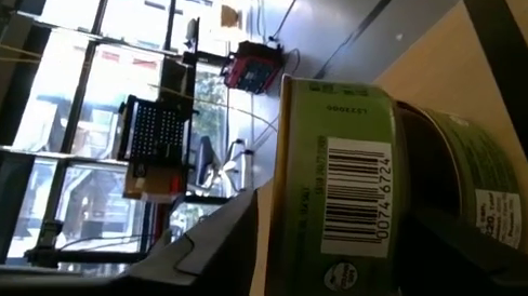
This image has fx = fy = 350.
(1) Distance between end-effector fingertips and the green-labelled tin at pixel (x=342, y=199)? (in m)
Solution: 0.025 metres
